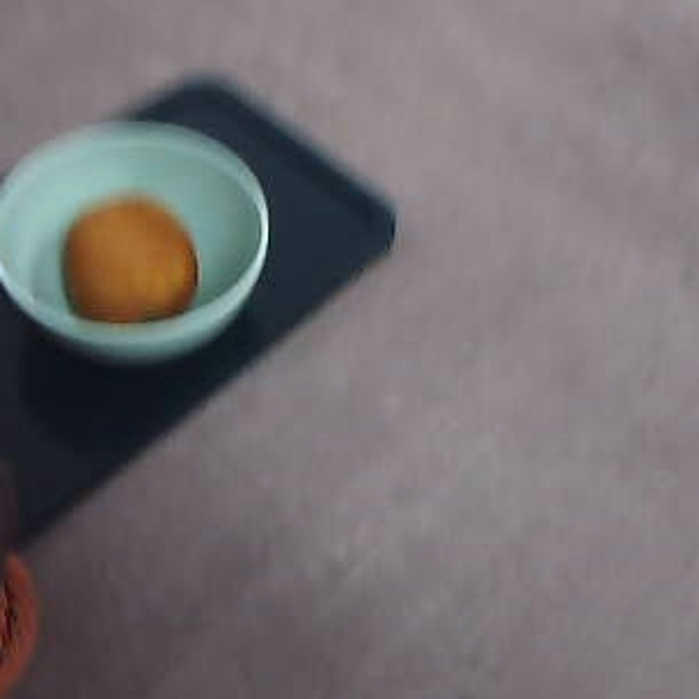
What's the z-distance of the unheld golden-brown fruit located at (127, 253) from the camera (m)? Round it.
about 0.47 m
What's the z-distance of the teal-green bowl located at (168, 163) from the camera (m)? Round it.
about 0.52 m
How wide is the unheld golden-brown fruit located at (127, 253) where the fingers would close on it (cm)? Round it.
about 6 cm
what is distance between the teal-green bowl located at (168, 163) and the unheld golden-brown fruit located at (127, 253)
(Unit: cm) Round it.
about 7 cm
